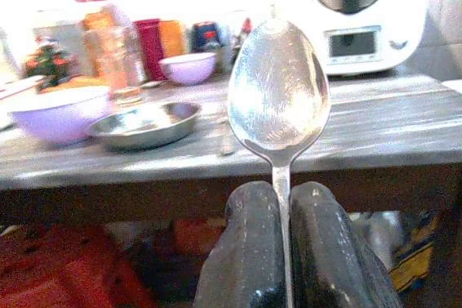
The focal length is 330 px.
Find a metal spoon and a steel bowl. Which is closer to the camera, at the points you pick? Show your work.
Metal spoon: pixel (278, 86), depth ≈ 12.3 cm
Steel bowl: pixel (120, 126), depth ≈ 49.8 cm
Compare the depths: 12.3 < 49.8
Closer to the camera: metal spoon
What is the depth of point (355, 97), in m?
0.553
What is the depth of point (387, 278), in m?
0.065
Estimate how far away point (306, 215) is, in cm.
7.7
